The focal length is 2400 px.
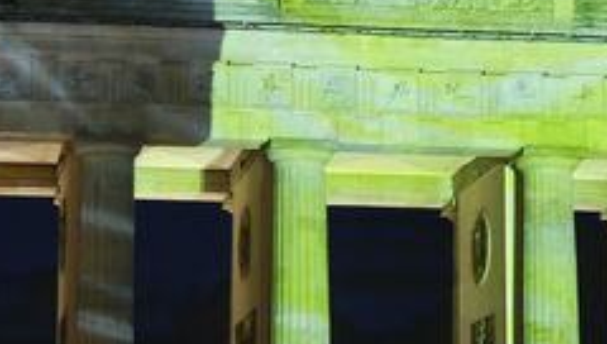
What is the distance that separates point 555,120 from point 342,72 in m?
4.96

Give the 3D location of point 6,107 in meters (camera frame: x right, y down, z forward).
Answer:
(-6.46, -1.40, 52.42)

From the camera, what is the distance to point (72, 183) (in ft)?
176

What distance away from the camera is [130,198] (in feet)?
173

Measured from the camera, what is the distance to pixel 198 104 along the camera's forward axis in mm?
53092

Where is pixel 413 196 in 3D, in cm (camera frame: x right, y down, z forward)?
(282, 62, 6143)

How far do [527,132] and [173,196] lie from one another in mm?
10929

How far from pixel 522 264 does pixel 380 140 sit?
4.49 meters

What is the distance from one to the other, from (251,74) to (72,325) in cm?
680

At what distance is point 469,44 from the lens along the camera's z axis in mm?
53191

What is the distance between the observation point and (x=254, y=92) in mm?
53355

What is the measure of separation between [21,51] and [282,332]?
330 inches

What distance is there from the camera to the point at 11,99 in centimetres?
5248

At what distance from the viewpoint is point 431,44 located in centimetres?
5310

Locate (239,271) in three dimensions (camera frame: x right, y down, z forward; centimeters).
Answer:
(-158, 245, 5879)

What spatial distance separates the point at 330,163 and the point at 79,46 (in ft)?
23.1

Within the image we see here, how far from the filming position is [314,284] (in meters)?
53.2

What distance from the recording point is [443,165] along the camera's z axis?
58.4m
